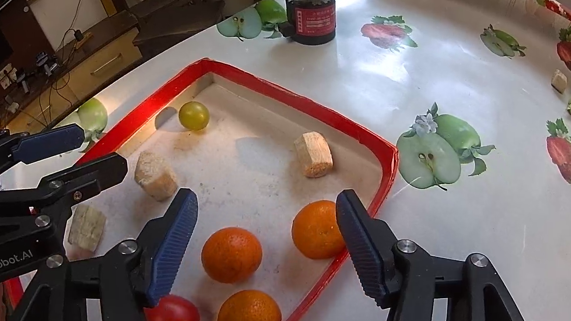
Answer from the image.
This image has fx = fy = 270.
real length of the small beige chunk at (312, 147)? Roughly is fine.
It's about 32 mm long.
Any idea how wide the small beige chunk at (312, 147) is? Roughly is fine.
My estimate is 22 mm.
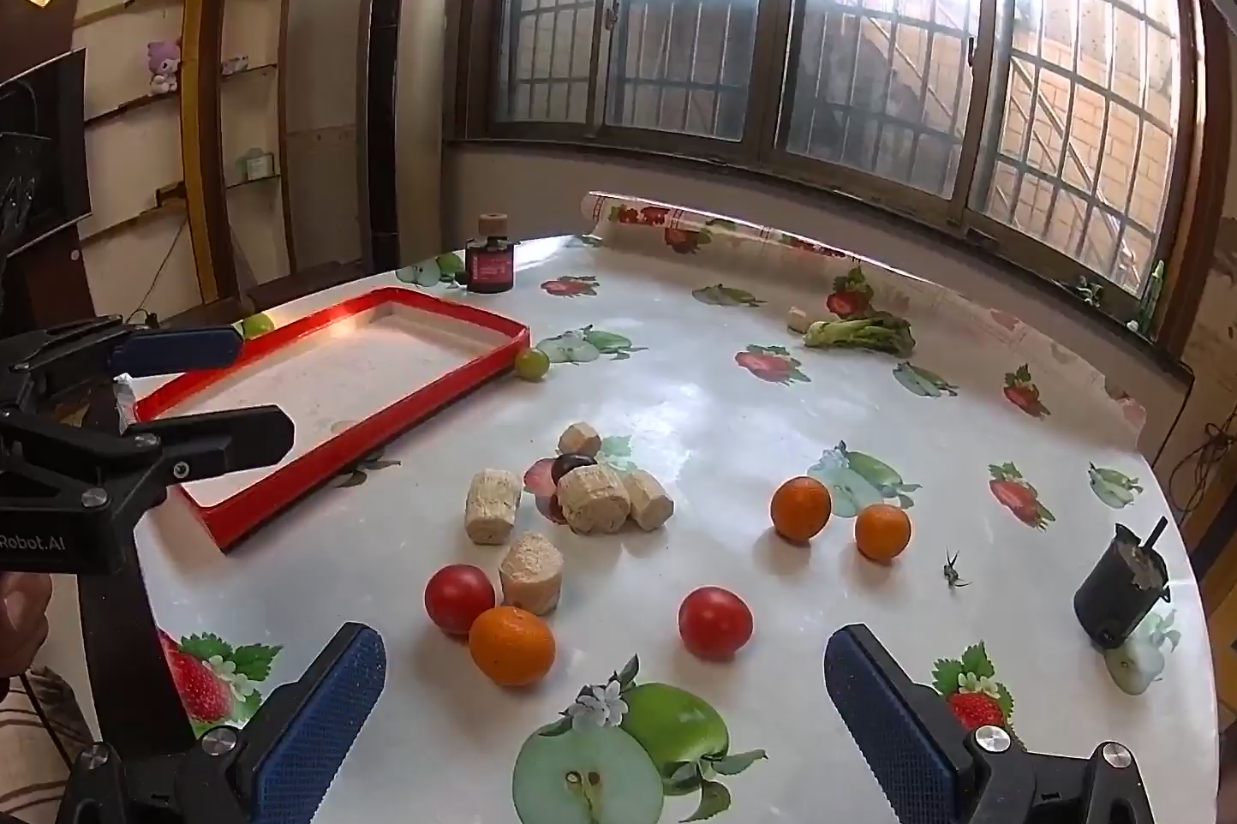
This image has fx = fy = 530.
Any idea how wide the orange at (510, 644) is? Roughly is fine.
My estimate is 35 mm.
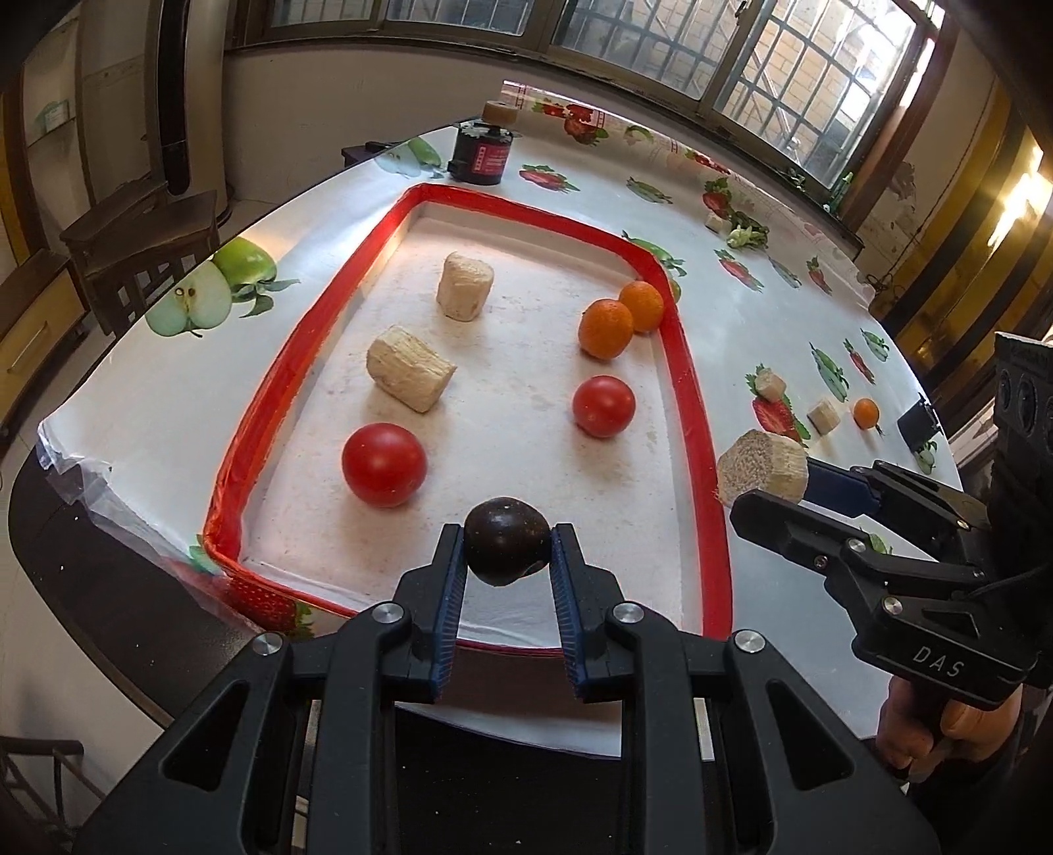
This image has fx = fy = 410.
Any idea how wide the red tomato at (385, 464) is? Roughly is fine.
My estimate is 31 mm.
